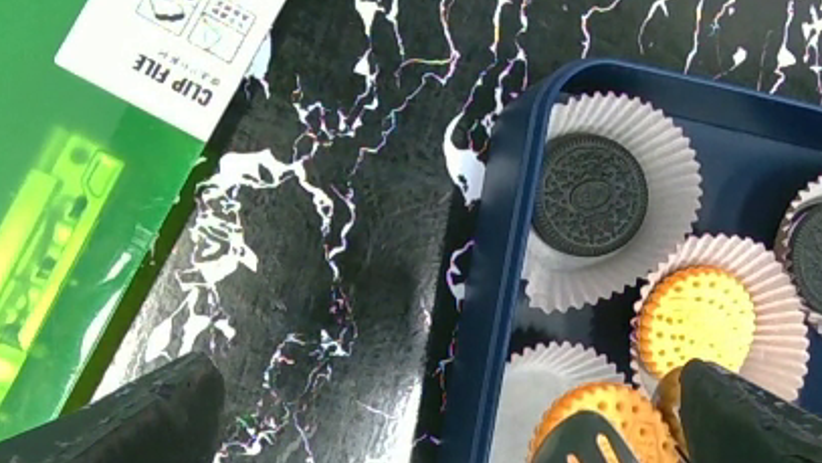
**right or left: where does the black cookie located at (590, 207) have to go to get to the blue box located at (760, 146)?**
Right

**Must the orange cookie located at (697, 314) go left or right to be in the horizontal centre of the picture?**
Left

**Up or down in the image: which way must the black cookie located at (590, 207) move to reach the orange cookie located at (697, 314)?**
Down

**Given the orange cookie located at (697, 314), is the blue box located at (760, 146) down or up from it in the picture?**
Up

